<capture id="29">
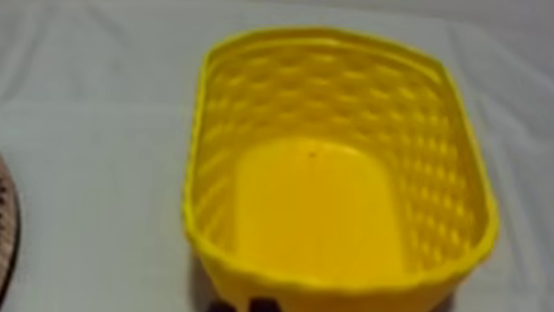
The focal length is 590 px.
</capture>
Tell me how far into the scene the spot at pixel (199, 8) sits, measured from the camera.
~629 mm.

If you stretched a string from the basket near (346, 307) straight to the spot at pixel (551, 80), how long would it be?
~432 mm.

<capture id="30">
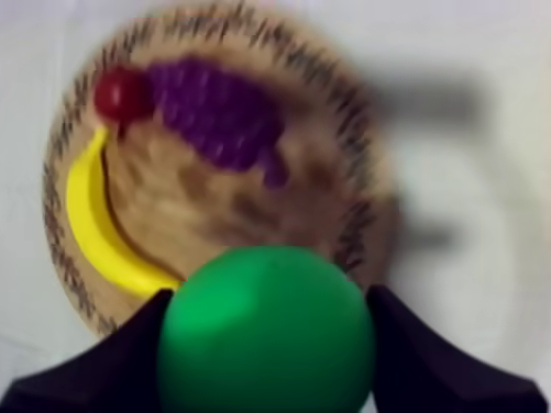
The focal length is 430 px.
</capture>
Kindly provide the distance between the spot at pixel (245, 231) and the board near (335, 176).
~78 mm.

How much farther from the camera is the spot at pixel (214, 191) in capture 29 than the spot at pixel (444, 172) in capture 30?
138 mm.

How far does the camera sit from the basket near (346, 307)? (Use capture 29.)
~298 mm.

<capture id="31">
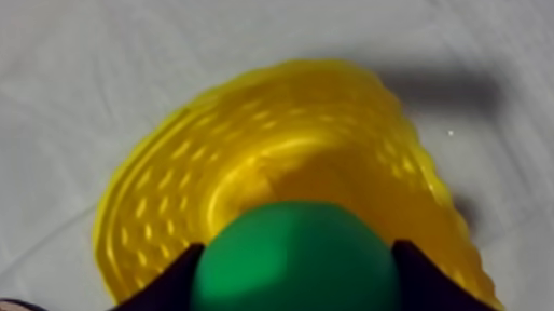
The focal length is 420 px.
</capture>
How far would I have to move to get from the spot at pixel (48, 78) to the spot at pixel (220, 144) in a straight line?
~225 mm.

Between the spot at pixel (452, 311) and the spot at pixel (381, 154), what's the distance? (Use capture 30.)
~122 mm.

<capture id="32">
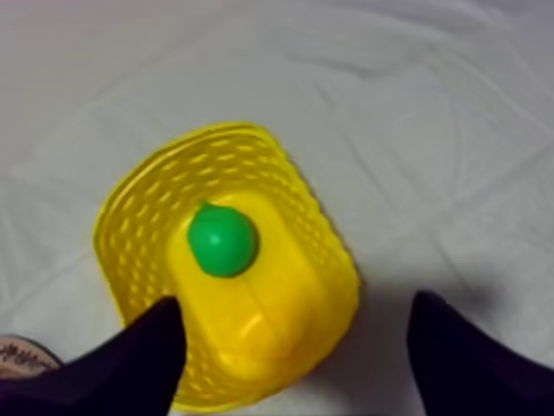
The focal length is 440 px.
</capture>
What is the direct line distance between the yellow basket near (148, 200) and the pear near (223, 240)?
~81 mm.

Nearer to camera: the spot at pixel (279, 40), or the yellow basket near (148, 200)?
The yellow basket near (148, 200).

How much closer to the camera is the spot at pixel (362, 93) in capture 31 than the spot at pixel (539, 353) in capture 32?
131 mm.

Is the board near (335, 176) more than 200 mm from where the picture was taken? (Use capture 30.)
Yes.

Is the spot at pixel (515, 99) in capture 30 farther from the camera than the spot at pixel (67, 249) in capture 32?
No.

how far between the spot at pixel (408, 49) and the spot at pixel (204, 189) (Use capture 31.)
~175 mm.

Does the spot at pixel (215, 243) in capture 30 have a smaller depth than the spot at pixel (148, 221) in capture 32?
Yes.

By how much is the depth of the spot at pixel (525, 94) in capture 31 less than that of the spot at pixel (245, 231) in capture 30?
56 mm.

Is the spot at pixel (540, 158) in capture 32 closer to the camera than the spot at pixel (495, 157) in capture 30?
No.

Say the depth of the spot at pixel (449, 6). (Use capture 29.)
~649 mm.

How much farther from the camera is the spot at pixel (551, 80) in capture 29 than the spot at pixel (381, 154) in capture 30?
322 mm.

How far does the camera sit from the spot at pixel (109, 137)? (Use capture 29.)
~484 mm.

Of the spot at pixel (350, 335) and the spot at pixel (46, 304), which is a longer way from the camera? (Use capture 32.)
The spot at pixel (46, 304).

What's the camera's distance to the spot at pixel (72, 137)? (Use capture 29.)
~480 mm.

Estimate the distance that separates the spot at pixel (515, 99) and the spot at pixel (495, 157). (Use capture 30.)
~45 mm.

